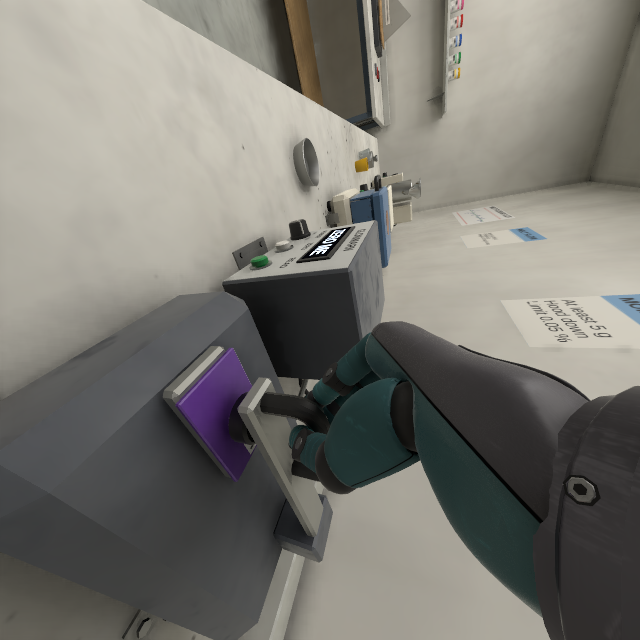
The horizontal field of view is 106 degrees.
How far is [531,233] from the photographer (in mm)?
1486

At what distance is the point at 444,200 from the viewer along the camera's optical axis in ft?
8.955

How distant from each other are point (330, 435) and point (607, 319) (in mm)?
1111

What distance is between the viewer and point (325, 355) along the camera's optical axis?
0.998 feet

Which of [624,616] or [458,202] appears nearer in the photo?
[624,616]

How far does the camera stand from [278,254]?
352 mm

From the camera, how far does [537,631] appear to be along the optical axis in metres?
0.313

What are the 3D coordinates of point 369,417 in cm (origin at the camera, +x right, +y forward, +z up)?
(1.7, 7.9, -3.3)

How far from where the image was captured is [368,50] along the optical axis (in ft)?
5.755

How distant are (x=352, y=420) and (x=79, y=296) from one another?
0.236 m

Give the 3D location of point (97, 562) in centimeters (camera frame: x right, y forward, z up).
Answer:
(-11.8, 12.6, -12.9)

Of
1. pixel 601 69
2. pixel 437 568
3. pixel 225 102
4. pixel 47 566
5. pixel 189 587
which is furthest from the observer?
pixel 601 69

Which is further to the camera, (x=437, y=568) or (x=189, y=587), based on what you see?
(x=437, y=568)

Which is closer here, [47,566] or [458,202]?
[47,566]

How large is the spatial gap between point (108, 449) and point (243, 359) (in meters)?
0.109

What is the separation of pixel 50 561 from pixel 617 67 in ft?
12.382

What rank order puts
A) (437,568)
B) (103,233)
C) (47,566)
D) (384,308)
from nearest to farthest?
(47,566)
(103,233)
(437,568)
(384,308)

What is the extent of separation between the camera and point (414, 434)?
0.236ft

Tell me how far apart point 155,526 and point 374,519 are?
0.447m

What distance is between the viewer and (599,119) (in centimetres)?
208.0

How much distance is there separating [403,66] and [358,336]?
3.234 m

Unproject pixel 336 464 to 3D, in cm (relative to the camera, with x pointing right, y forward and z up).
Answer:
(0.6, 9.1, -5.5)

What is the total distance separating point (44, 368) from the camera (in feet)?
0.561
